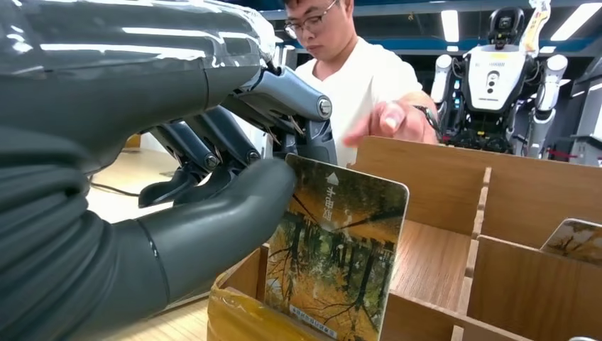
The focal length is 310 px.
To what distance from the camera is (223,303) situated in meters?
0.134

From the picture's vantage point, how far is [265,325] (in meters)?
0.125
